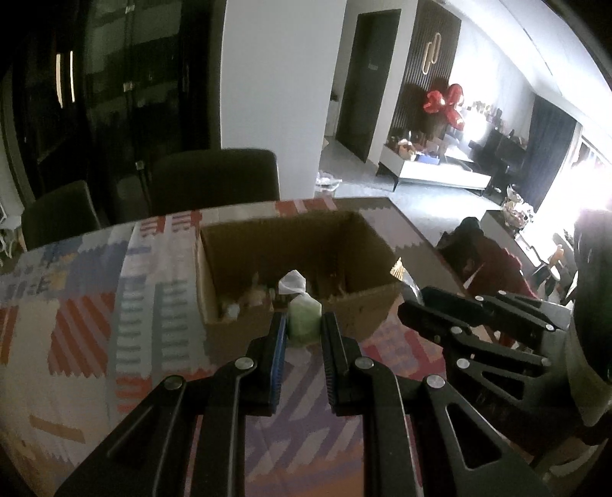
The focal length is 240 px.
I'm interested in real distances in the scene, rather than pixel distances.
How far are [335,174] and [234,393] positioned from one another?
2.518 meters

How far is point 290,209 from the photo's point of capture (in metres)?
0.580

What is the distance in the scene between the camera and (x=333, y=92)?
2.865 meters

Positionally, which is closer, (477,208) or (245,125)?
(245,125)

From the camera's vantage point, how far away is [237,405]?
0.190ft

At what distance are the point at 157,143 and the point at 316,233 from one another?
4.159ft

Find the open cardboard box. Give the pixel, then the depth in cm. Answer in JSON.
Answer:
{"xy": [237, 328], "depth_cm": 20.6}

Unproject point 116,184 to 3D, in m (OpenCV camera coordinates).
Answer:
(-1.184, -0.480, 1.085)

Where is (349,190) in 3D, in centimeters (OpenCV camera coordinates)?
(44.0, -65.9, 214.9)

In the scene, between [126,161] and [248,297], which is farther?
[126,161]

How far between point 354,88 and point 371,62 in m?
0.509

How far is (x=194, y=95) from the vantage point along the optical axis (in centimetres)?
90.7

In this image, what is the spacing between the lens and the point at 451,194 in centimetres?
252.6

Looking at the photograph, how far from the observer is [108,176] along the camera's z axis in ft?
3.360

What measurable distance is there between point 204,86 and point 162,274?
1.050m

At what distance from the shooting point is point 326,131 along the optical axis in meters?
3.204

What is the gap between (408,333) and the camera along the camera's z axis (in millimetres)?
377

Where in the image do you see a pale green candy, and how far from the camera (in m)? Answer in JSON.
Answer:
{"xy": [303, 319], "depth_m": 0.120}

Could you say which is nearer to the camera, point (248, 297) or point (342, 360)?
point (342, 360)
